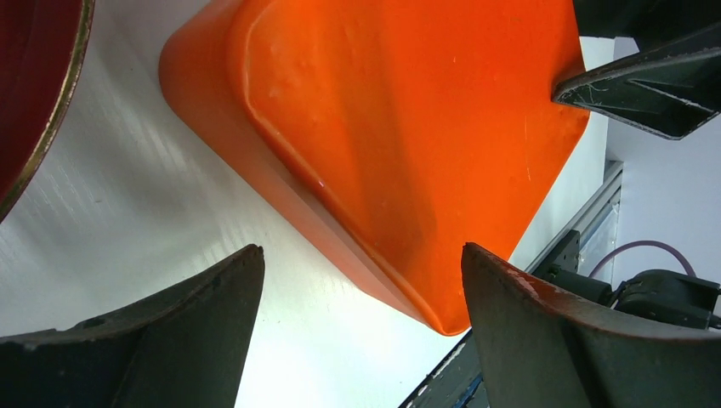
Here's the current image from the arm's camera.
The surface at 572,386 appears at a camera distance of 7 centimeters.
Relative to the camera, the surface at 23,133 sits at a depth of 9 centimeters.
The surface at 536,125 is at a depth of 21 centimeters.
The range from the camera to the surface at 218,199 is 16 centimeters.
